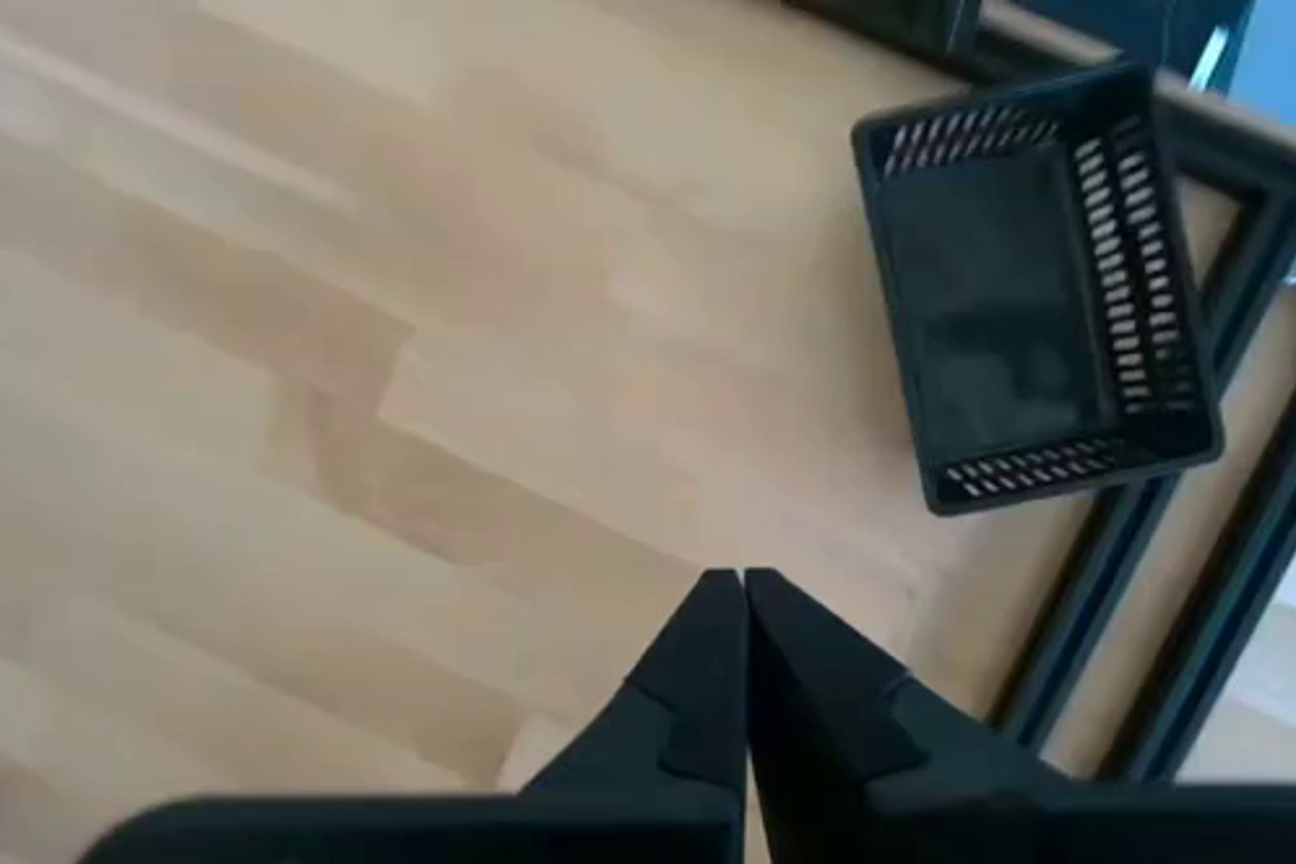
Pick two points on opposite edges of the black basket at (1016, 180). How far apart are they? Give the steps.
True size ≈ 15.9 cm
Edge pixels: (999, 92), (1079, 487)
Size in the image = sqrt((1079 - 999)^2 + (487 - 92)^2) = 403 px
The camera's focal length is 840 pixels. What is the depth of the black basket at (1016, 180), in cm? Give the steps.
Depth = focal length * true size / size in the image = 840 * 15.9 / 403 = 33.1 cm
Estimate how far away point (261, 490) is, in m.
0.404
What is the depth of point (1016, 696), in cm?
36.7
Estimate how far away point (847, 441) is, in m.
0.381
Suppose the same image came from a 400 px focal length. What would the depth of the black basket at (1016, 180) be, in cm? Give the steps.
Depth = focal length * true size / size in the image = 400 * 15.9 / 403 = 15.8 cm
